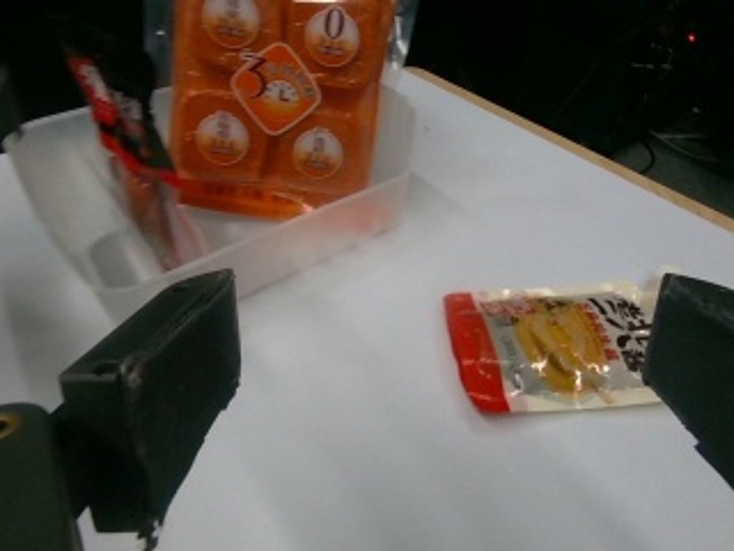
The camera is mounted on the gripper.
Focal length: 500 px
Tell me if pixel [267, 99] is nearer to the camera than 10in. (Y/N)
N
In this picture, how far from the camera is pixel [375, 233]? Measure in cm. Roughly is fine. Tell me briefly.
Pixel [375, 233] lies at roughly 38cm from the camera.
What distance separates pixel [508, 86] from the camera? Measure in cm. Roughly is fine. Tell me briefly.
In this image, the depth of pixel [508, 86] is roughly 157cm.
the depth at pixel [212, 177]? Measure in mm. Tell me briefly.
Looking through the camera, pixel [212, 177] is about 375mm away.
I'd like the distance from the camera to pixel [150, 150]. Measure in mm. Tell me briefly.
The distance from the camera to pixel [150, 150] is 254mm.
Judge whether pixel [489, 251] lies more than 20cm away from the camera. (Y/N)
Y
